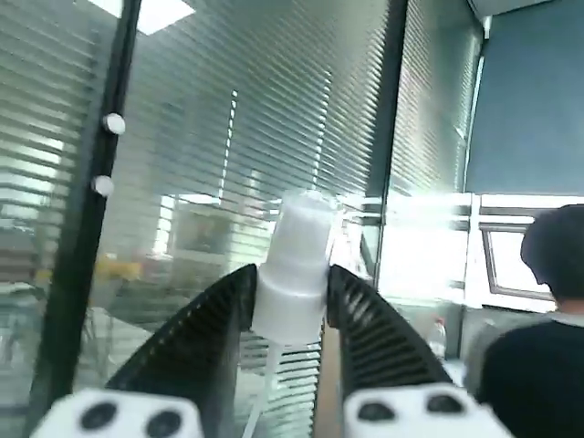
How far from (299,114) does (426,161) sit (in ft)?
1.912

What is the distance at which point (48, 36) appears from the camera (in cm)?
48.3

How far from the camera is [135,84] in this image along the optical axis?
562 millimetres

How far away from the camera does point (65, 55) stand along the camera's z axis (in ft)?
1.627

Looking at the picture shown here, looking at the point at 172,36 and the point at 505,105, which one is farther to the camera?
the point at 505,105

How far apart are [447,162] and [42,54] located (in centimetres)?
119.4

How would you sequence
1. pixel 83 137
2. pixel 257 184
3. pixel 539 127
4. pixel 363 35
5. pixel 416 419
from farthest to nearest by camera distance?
1. pixel 539 127
2. pixel 363 35
3. pixel 257 184
4. pixel 83 137
5. pixel 416 419

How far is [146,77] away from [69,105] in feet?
0.375

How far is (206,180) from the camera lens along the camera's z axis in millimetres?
651

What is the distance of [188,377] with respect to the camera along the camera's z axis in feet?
0.277

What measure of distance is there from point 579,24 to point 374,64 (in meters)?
0.961

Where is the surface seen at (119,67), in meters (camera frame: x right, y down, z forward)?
(-0.219, -0.191, 0.545)

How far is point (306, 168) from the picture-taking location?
826mm

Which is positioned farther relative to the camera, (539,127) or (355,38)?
(539,127)

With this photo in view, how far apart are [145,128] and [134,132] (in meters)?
0.018

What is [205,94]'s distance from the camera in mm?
648

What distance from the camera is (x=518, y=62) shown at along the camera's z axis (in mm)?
1538

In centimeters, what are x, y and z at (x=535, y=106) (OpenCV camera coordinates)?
(88.9, -38.3, 149.1)

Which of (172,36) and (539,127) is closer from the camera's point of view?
(172,36)

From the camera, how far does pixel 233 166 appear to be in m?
0.689

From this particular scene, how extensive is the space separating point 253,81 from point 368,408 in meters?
0.702

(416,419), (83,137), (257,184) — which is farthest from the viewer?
(257,184)

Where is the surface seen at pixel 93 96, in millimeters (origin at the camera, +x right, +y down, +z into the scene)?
(-243, -146, 522)
